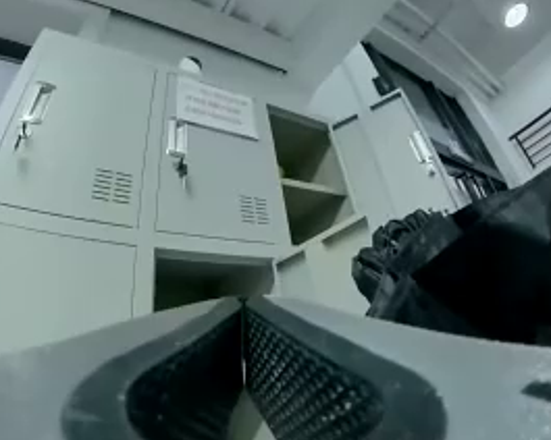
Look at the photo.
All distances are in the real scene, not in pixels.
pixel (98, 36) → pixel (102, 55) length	83cm
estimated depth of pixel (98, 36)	115cm
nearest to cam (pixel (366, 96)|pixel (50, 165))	pixel (50, 165)
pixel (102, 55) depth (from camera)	60cm
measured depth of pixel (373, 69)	281cm
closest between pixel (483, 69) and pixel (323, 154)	pixel (323, 154)
